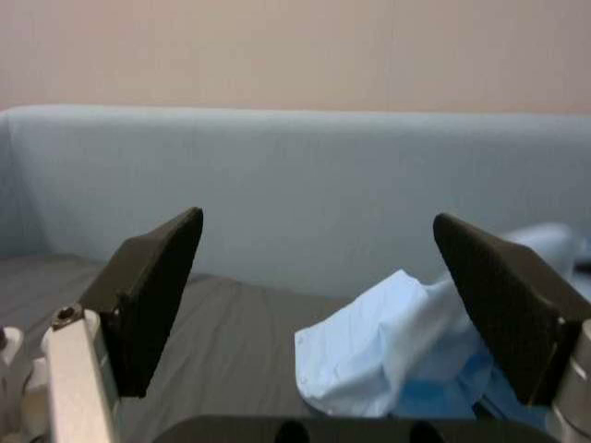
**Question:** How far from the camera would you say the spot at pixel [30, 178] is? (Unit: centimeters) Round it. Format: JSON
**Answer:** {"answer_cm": 101}

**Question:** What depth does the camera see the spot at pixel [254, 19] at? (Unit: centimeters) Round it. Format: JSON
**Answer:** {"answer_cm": 87}

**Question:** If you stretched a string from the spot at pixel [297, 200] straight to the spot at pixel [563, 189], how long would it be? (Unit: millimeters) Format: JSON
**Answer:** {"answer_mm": 626}

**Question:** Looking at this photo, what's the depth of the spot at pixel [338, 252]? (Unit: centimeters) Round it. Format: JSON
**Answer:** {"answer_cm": 81}

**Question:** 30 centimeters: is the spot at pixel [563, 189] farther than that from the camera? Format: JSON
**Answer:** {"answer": true}

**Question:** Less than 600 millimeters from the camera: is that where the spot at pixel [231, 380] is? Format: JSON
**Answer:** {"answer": true}

